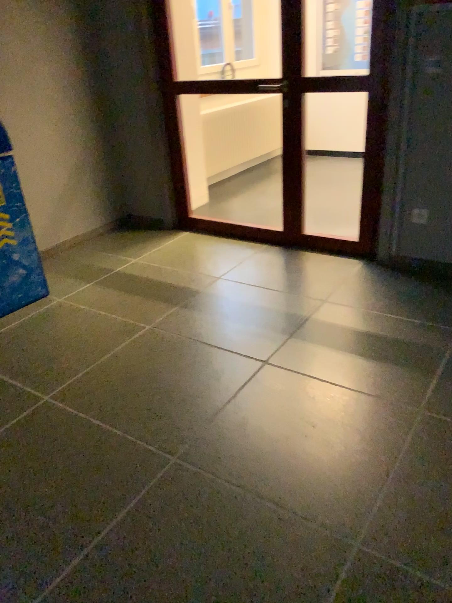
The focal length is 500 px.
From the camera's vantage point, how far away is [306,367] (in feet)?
7.42

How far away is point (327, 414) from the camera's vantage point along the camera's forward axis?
1.97 metres

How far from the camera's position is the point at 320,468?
1.73 metres

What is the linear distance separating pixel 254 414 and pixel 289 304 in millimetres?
944

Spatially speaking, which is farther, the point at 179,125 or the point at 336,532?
the point at 179,125

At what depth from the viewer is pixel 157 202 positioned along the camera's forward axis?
4.11m

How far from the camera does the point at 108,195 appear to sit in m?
4.15

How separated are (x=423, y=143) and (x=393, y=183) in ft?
0.91

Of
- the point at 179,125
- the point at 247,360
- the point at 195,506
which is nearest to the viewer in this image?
the point at 195,506

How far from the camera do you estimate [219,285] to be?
310 centimetres

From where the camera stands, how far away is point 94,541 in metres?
1.53

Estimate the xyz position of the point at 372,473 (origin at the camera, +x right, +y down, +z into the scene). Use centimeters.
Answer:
(50, 61, 170)

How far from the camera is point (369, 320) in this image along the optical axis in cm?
258

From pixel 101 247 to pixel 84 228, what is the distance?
10.2 inches

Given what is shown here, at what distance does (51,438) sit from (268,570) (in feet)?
3.27

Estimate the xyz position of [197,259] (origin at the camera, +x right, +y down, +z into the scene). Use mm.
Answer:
(-192, -252, 3512)

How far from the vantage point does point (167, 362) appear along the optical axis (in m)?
2.38

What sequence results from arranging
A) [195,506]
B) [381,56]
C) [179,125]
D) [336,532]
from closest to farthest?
[336,532] → [195,506] → [381,56] → [179,125]

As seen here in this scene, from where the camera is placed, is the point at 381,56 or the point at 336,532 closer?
the point at 336,532

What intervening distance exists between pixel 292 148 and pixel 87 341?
1.82 meters

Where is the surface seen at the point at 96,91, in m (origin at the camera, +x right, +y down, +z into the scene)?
(-0.98, -1.56, 3.83)

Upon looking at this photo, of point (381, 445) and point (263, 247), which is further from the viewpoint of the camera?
point (263, 247)

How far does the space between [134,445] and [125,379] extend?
445mm
